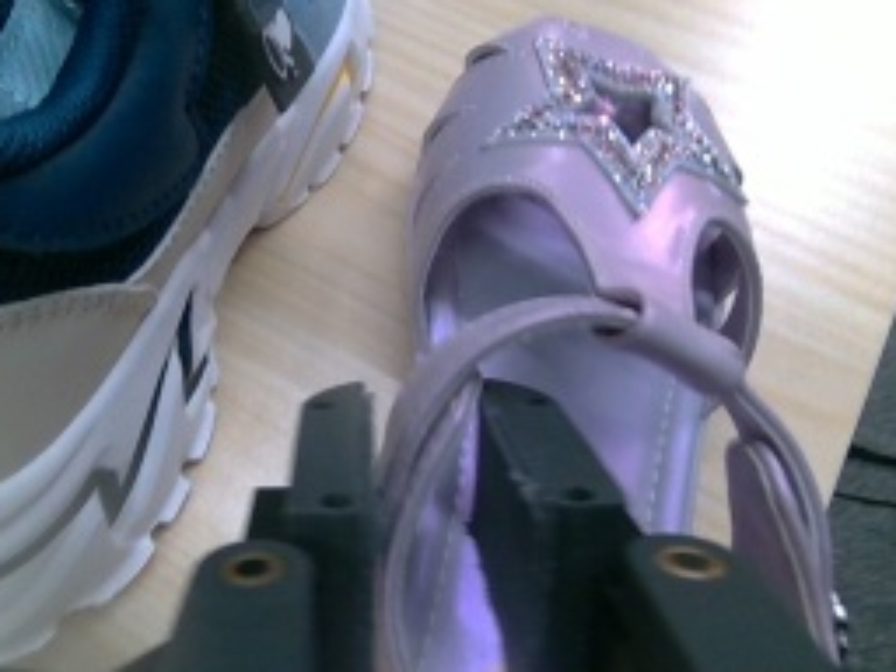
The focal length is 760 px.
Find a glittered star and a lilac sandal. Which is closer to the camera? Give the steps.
Glittered star: at (617, 110), depth ≈ 14.1 cm
Lilac sandal: at (582, 250), depth ≈ 11.5 cm
Depths: 11.5 < 14.1
Closer to the camera: lilac sandal
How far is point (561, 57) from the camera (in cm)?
14.9
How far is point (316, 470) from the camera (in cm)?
8.5
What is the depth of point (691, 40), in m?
0.220
